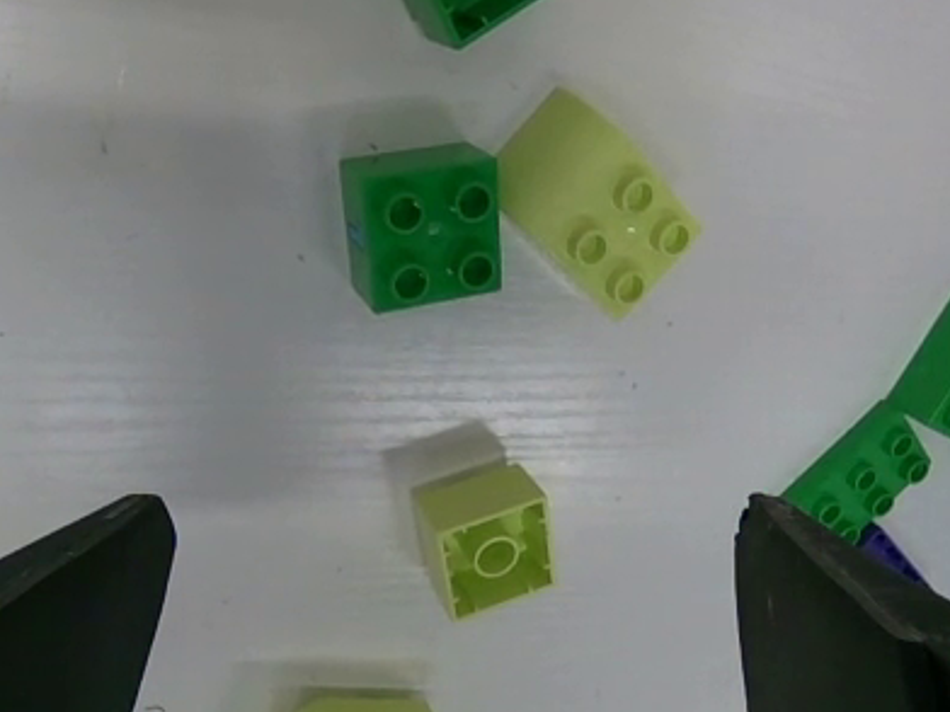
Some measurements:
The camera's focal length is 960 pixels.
- distance from camera to the lime brick located at (585, 192): 0.221 metres.
- the lime brick located at (585, 192) - width: 0.032 metres.
- approx. length of the lime brick located at (585, 192): 0.050 metres.
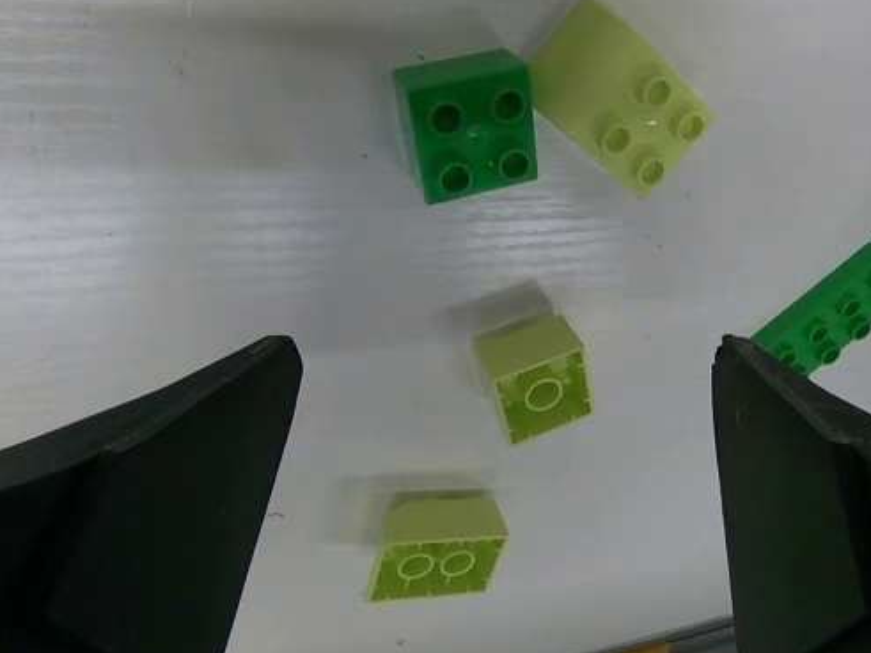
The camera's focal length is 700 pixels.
- distance from camera to the lime brick located at (605, 87): 0.183 metres.
- the dark green lego located at (463, 105) - width: 0.033 metres.
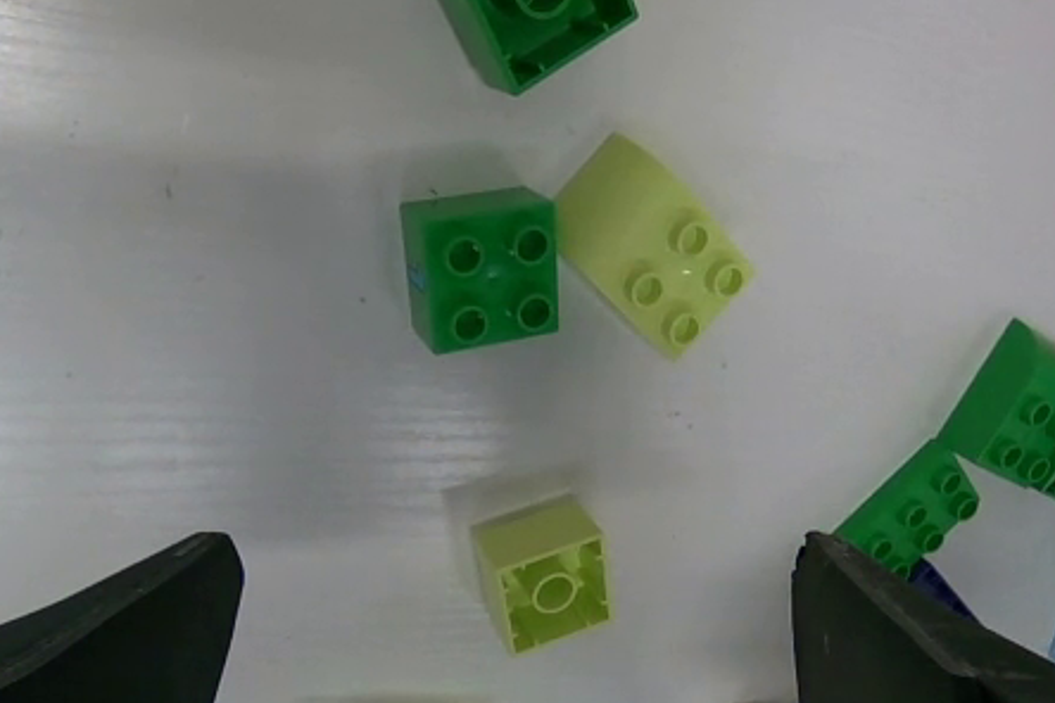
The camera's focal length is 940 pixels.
- distance from camera to the dark green lego located at (481, 252): 0.204 metres.
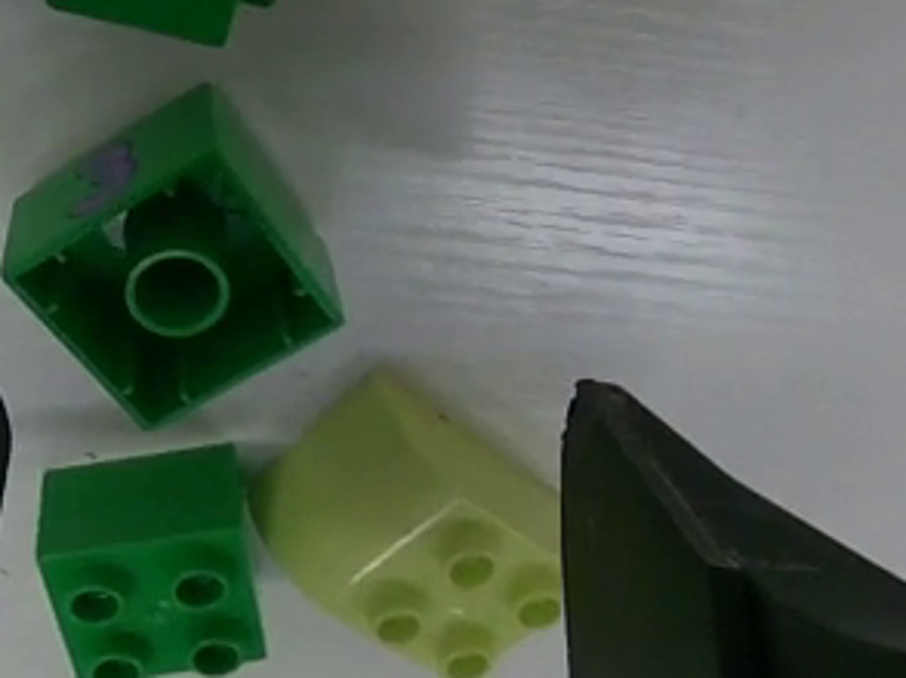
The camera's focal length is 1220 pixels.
- distance from camera to the lime brick located at (395, 516): 0.186 metres.
